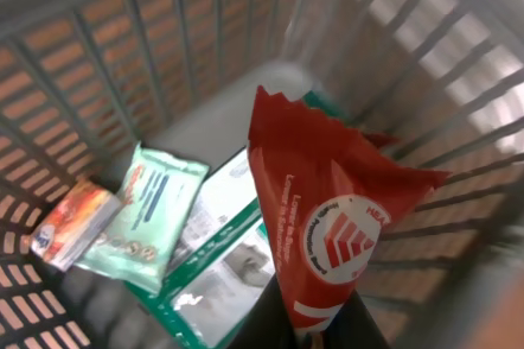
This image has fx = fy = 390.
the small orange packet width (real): 5 centimeters
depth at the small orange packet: 33 centimeters
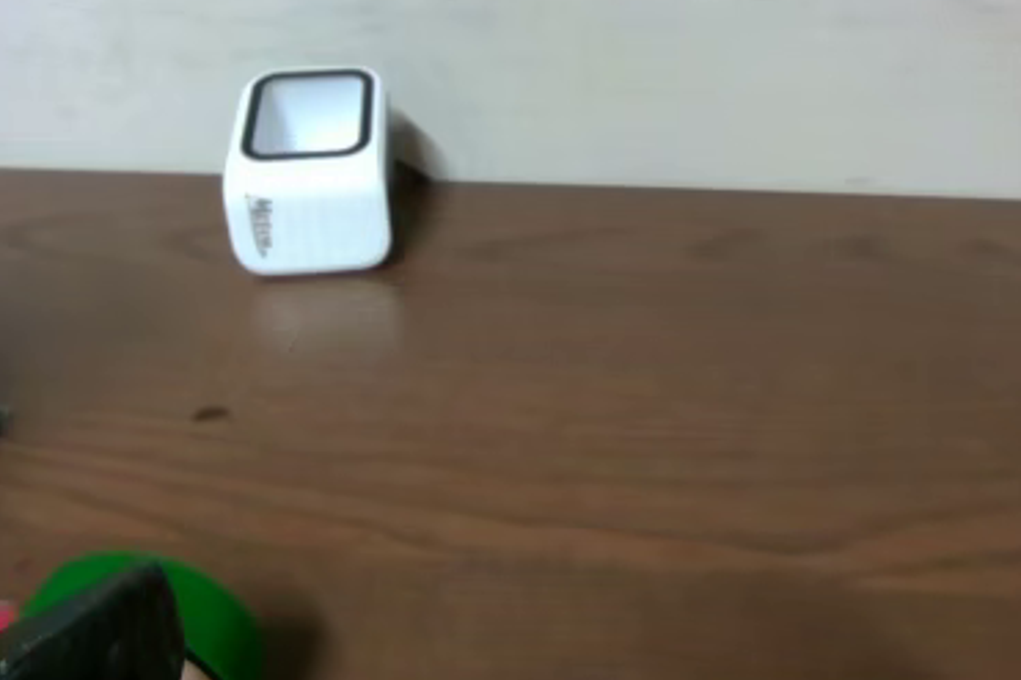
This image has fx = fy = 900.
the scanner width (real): 9 centimeters
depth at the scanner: 48 centimeters
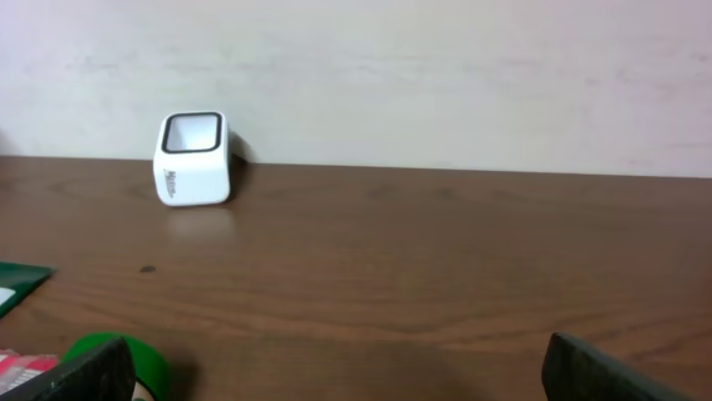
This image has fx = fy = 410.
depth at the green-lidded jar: 24 centimeters
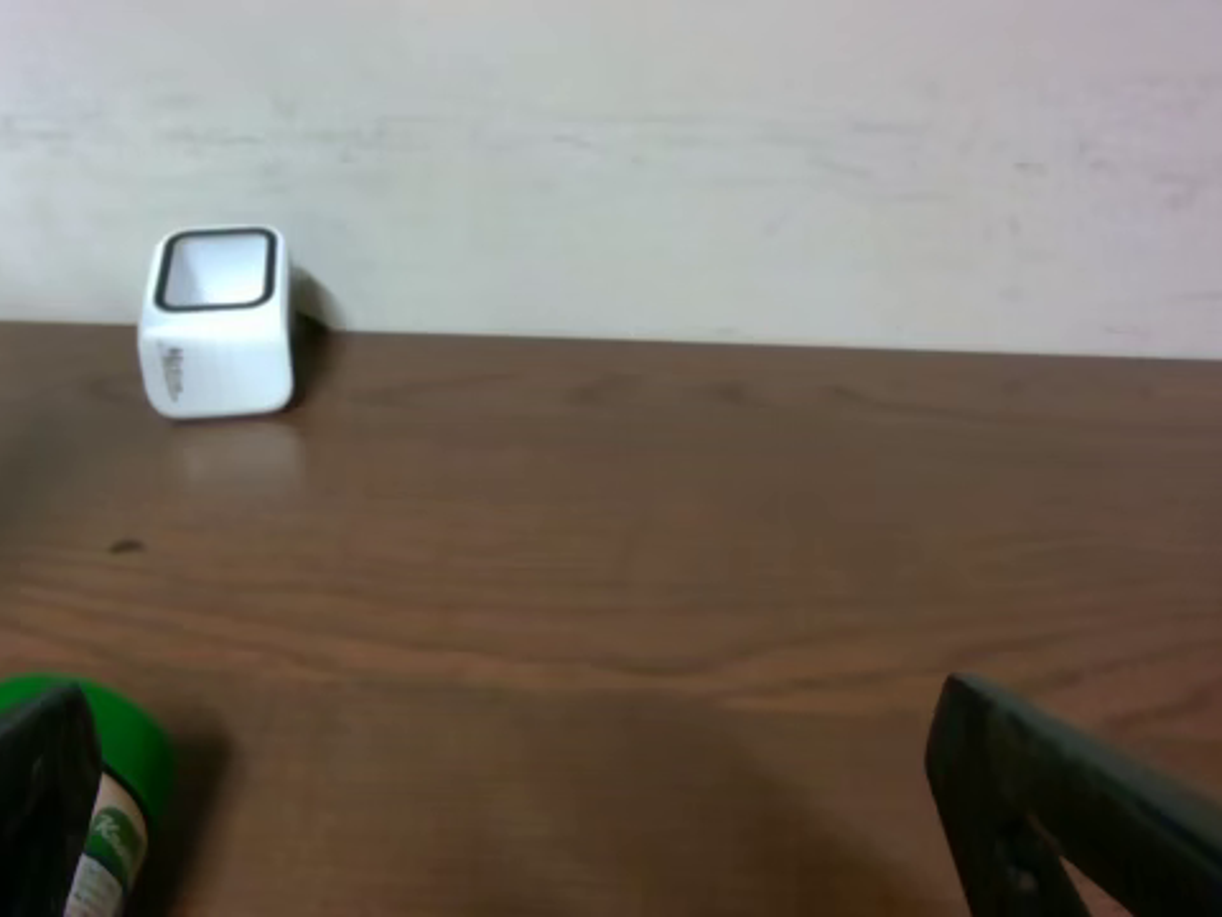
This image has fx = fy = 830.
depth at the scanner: 48 centimeters
